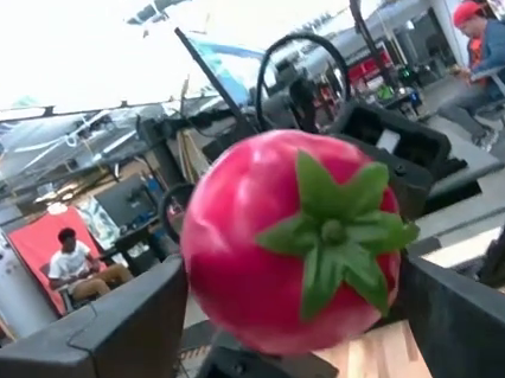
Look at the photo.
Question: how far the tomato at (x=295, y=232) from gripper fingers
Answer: 0.7 in

